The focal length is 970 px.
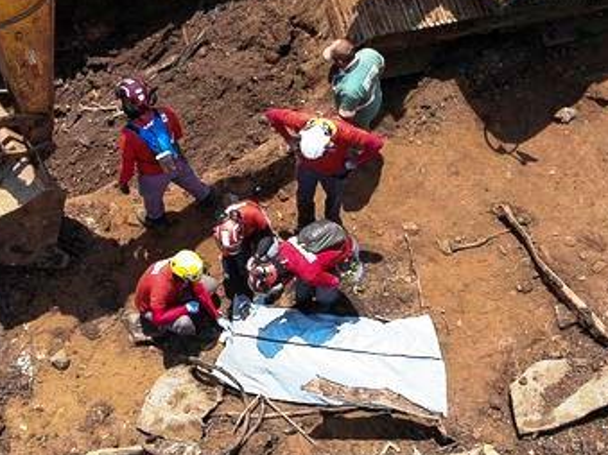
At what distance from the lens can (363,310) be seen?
793 cm

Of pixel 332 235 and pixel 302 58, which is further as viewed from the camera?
pixel 302 58

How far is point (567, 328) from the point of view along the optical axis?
7.70 m

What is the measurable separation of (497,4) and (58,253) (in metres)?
4.32

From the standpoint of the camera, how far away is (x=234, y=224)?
707cm

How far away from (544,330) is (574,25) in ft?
10.8

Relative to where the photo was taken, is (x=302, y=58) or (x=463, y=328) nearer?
(x=463, y=328)

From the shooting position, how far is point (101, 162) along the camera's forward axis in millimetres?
9471

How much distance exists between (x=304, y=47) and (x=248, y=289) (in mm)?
2747

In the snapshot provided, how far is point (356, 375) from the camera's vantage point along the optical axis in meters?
7.42

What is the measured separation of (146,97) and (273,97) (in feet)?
7.50

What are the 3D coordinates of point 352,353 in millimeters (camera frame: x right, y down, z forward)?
(377, 957, 7502)

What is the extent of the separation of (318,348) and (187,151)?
2.66 m

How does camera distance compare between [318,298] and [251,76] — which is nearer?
[318,298]

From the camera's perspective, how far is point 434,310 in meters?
7.93

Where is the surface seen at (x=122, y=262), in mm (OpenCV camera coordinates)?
(-1542, 286, 8441)

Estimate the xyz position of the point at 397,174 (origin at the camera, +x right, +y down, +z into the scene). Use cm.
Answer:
(85, -48, 872)

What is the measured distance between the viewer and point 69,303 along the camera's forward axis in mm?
8191

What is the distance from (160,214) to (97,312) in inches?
38.3

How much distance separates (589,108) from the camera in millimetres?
9016

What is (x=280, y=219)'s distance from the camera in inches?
341
